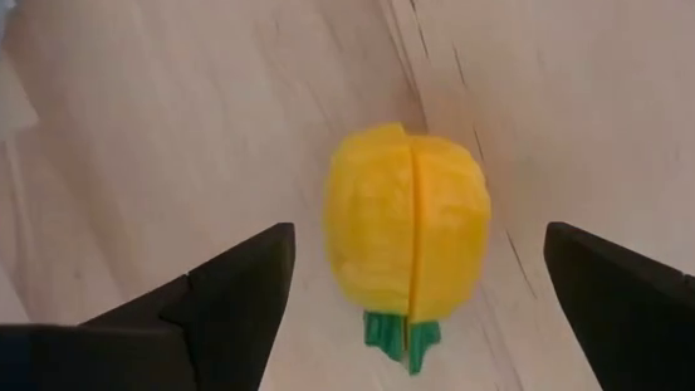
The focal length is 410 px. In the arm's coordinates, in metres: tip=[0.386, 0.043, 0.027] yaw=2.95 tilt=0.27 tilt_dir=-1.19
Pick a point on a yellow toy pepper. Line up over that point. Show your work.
Yellow toy pepper: pixel (406, 218)
Going straight down, the gripper lands at: (427, 238)
Error right in the image ≈ -0.004 m
Error up in the image ≈ 0.008 m
Image right, in the arm's axes = (cos(yaw), sin(yaw)) = (cos(2.95), sin(2.95)) = (-0.982, 0.190)
Image up, in the arm's axes = (-sin(yaw), cos(yaw)) = (-0.190, -0.982)
Move = error right × image right + error up × image up = -0.004 × (-0.982, 0.190) + 0.008 × (-0.190, -0.982) = (0.002, -0.009) m
New position = tip + move = (0.386, 0.043) + (0.002, -0.009) = (0.388, 0.034) m
Distance to move = √(0.002² + (-0.009)²) = 0.009 m
Lined up before moving (within 0.02 m)? 0.009 < 0.02, so yes
